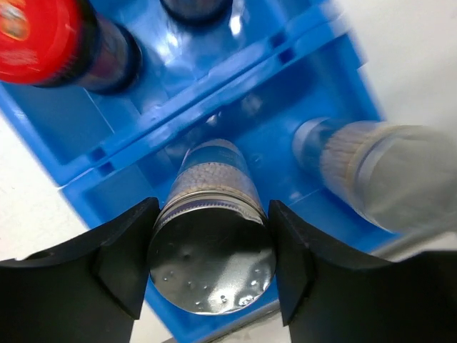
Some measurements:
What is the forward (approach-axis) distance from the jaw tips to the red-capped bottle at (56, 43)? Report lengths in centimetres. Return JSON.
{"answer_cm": 6.0}

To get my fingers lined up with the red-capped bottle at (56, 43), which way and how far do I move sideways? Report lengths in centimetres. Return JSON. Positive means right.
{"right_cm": -8.1}

